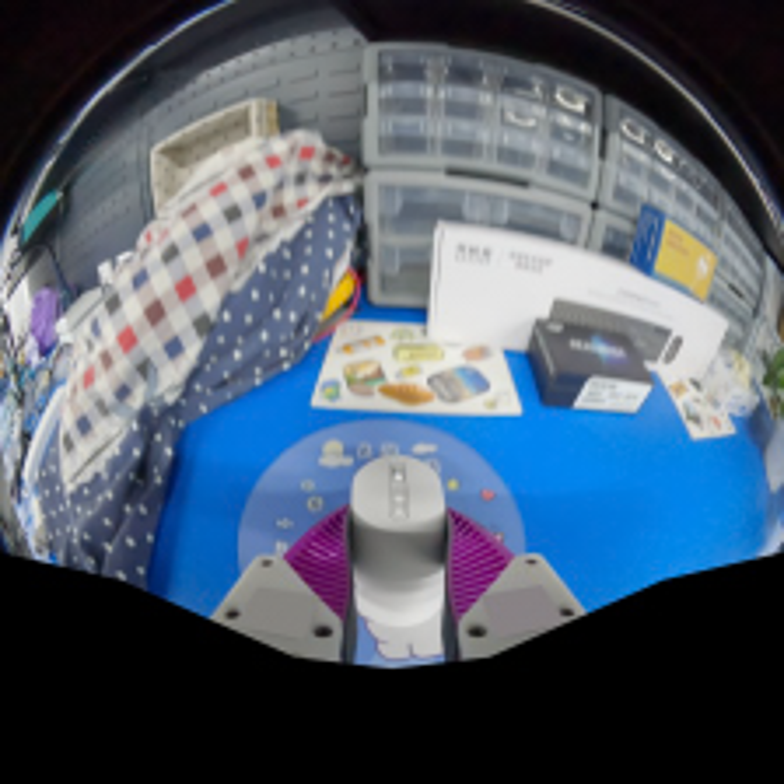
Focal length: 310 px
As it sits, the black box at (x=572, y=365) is 5.3 centimeters tall.
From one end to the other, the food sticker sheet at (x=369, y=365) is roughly 21.0 centimeters.
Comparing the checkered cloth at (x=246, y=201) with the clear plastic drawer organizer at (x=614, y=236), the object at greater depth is the clear plastic drawer organizer.
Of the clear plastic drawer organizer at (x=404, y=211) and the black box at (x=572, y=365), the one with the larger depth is the clear plastic drawer organizer.
